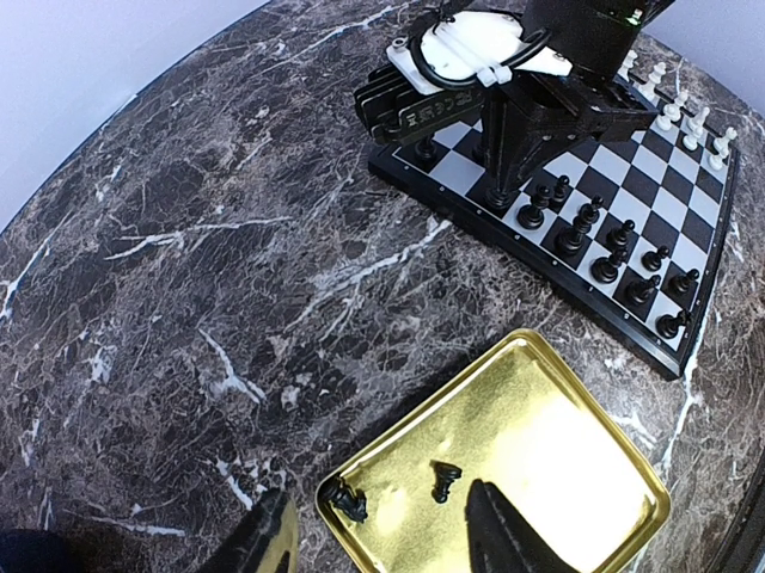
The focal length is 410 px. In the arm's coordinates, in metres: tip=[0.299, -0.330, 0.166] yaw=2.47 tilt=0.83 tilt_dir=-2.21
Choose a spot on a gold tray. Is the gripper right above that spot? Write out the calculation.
Gold tray: at (516, 420)
Where the gripper would land: (390, 476)
Offset right in the image ≈ 0.080 m
Offset up in the image ≈ 0.031 m
Image right, in the arm's axes = (cos(yaw), sin(yaw)) = (cos(2.47), sin(2.47)) = (-0.783, 0.622)
Image up, in the arm's axes = (-sin(yaw), cos(yaw)) = (-0.622, -0.783)
Move = offset right × image right + offset up × image up = 0.080 × (-0.783, 0.622) + 0.031 × (-0.622, -0.783) = (-0.082, 0.025) m
Target = tip + move = (0.299, -0.330) + (-0.082, 0.025) = (0.217, -0.305) m
Length of the move = √((-0.082)² + 0.025²) = 0.086 m
Lined up (within 0.02 m)? 0.086 ≥ 0.02, so no
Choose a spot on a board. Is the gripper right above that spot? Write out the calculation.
Board: at (654, 184)
Where the gripper would land: (390, 476)
Offset right in the image ≈ 0.229 m
Offset up in the image ≈ 0.201 m
Image right, in the arm's axes = (cos(yaw), sin(yaw)) = (cos(2.47), sin(2.47)) = (-0.783, 0.622)
Image up, in the arm's axes = (-sin(yaw), cos(yaw)) = (-0.622, -0.783)
Move = offset right × image right + offset up × image up = 0.229 × (-0.783, 0.622) + 0.201 × (-0.622, -0.783) = (-0.304, -0.015) m
Target = tip + move = (0.299, -0.330) + (-0.304, -0.015) = (-0.005, -0.345) m
Length of the move = √((-0.304)² + (-0.015)²) = 0.304 m
Lined up (within 0.02 m)? 0.304 ≥ 0.02, so no
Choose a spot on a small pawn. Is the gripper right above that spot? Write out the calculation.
Small pawn: at (667, 325)
Where the gripper would land: (390, 476)
Offset right in the image ≈ 0.192 m
Offset up in the image ≈ 0.078 m
Image right, in the arm's axes = (cos(yaw), sin(yaw)) = (cos(2.47), sin(2.47)) = (-0.783, 0.622)
Image up, in the arm's axes = (-sin(yaw), cos(yaw)) = (-0.622, -0.783)
Move = offset right × image right + offset up × image up = 0.192 × (-0.783, 0.622) + 0.078 × (-0.622, -0.783) = (-0.199, 0.058) m
Target = tip + move = (0.299, -0.330) + (-0.199, 0.058) = (0.100, -0.272) m
Length of the move = √((-0.199)² + 0.058²) = 0.207 m
Lined up (within 0.02 m)? 0.207 ≥ 0.02, so no
